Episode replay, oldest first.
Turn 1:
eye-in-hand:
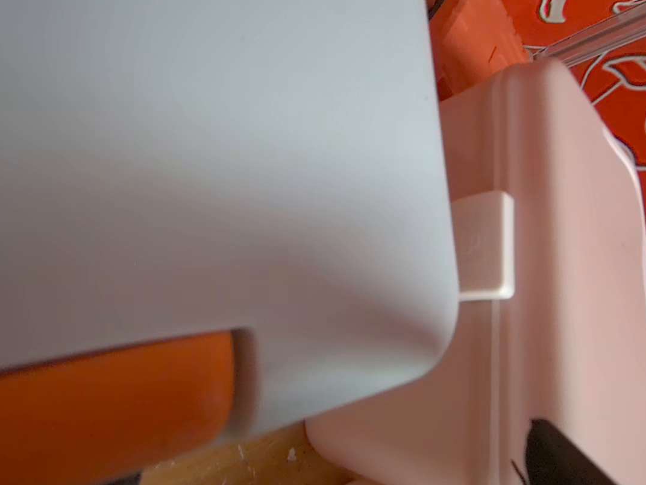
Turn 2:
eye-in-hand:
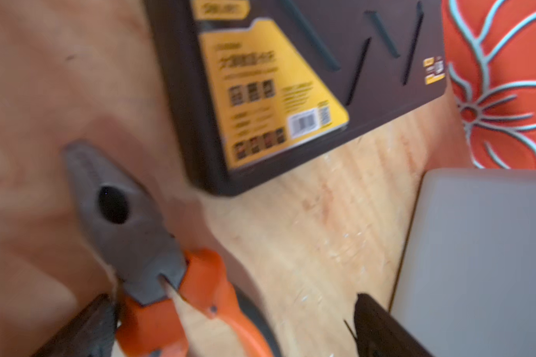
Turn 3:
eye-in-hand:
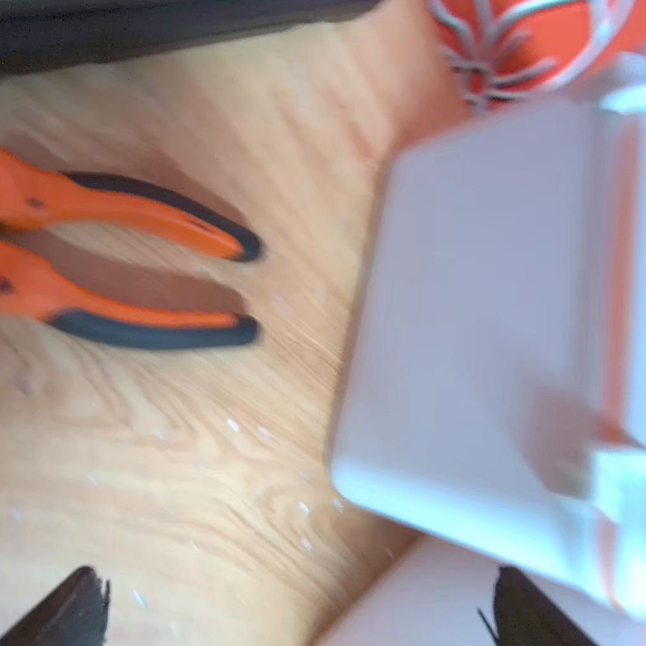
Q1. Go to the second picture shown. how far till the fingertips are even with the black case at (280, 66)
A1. Approximately 5.4 centimeters.

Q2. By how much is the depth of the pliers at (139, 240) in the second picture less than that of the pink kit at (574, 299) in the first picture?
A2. 8.1 centimeters.

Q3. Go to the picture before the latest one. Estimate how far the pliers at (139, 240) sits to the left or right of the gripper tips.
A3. Left 3.2 centimeters.

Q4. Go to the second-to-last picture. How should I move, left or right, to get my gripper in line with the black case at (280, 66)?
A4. Right.

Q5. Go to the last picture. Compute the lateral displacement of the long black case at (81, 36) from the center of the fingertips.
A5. Left 6.6 centimeters.

